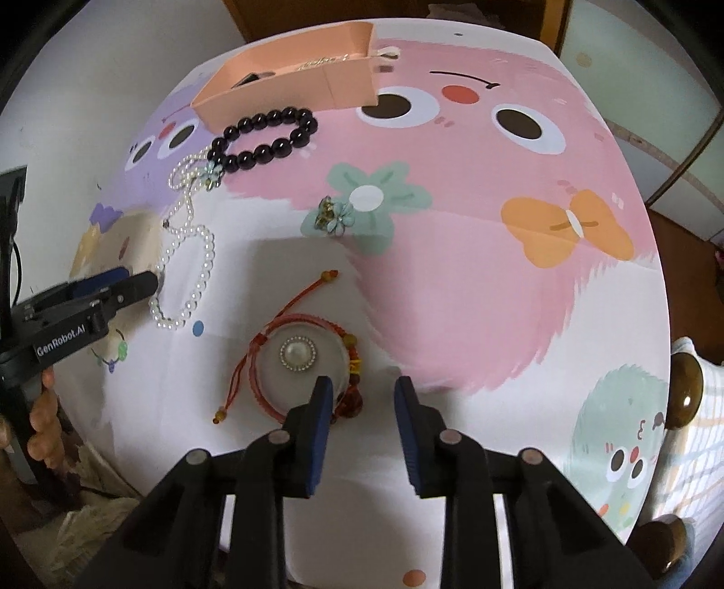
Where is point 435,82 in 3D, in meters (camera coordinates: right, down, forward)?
(0.068, -0.214, 0.185)

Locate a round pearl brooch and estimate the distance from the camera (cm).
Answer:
(296,354), 14.2 cm

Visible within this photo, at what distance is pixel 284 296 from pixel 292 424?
0.274 feet

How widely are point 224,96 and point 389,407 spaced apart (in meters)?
0.271

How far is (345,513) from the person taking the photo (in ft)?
0.385

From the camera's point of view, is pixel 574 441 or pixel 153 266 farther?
pixel 153 266

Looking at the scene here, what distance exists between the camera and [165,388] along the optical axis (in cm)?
15.2

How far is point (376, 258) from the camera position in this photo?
0.149 m

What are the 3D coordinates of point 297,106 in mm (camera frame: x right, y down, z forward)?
(-56, -177, 185)

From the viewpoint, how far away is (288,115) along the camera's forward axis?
182mm

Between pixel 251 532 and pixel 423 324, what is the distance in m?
0.117

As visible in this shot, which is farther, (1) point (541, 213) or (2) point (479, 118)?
(2) point (479, 118)

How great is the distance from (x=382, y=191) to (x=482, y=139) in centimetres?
9.2

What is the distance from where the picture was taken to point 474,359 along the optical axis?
0.128m

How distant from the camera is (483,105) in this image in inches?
6.69

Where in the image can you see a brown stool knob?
(685,394)

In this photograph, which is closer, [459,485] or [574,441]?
[459,485]

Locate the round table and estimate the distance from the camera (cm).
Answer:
(520, 294), 13.2 cm

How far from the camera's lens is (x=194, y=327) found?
158 millimetres

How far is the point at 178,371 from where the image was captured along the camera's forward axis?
153 millimetres
